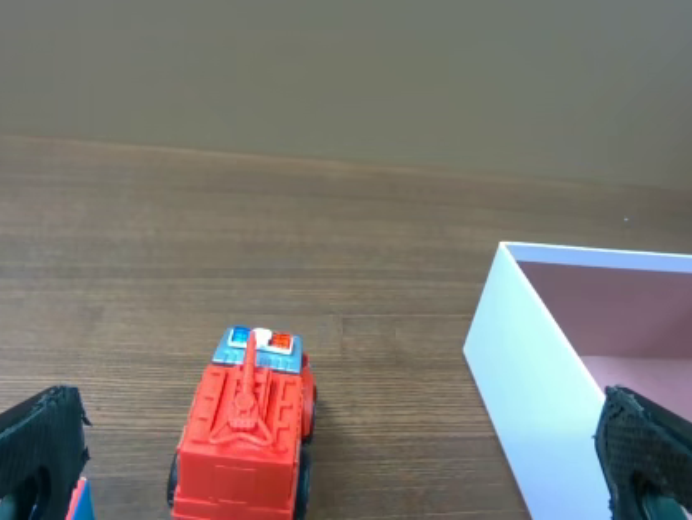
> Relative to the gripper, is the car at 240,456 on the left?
Yes.
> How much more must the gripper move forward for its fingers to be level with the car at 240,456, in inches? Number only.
3.0
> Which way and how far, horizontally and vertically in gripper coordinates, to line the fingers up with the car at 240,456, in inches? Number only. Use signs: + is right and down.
[-1.6, 4.0]
